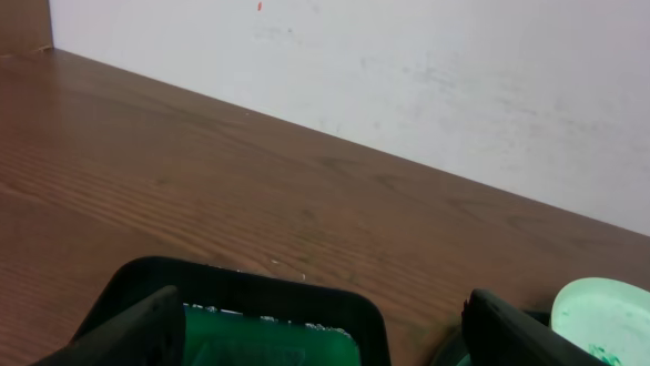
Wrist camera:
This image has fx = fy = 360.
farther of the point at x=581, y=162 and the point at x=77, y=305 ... The point at x=581, y=162.
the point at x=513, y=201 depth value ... 23.4 inches.
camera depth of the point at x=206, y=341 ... 10.1 inches.
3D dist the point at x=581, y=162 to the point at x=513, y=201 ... 4.8 inches.
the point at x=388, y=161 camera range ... 23.5 inches.
